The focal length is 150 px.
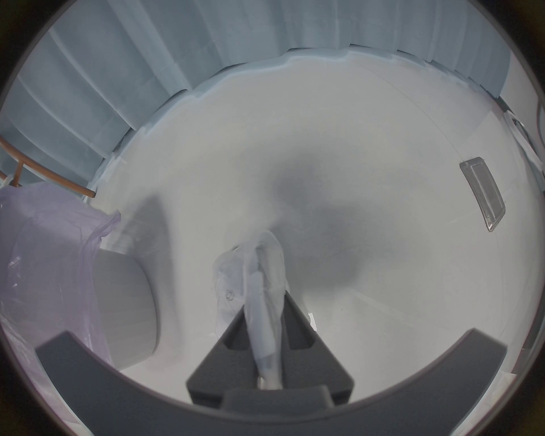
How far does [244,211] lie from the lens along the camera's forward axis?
0.16 m

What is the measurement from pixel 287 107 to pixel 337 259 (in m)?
0.23

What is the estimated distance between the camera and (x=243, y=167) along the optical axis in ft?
0.60

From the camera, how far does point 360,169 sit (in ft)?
0.48

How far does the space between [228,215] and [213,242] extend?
0.119 feet

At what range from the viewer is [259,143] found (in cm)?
19.0

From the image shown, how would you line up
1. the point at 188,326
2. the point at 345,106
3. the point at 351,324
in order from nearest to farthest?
the point at 351,324 → the point at 188,326 → the point at 345,106

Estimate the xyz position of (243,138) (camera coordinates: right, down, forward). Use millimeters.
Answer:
(-43, -118, 201)

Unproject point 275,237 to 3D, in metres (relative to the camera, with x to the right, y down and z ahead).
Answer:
(0.004, 0.019, 0.146)

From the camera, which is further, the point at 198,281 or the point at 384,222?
the point at 198,281

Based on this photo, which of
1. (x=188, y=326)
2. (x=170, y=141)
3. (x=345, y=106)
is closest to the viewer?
(x=188, y=326)

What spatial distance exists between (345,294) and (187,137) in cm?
35.0

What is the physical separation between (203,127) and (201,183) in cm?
13.9

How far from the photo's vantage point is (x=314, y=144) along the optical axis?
0.559 ft

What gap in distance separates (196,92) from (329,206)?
49.1 centimetres

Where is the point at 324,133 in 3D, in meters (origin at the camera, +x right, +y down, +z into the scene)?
(0.070, -0.112, 0.172)

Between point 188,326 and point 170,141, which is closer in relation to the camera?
point 188,326

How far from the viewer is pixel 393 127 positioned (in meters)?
0.15

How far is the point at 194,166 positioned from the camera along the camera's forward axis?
0.21 metres

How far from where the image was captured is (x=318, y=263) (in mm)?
131

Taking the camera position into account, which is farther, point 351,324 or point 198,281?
point 198,281

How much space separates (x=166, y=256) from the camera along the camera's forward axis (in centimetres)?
17.2
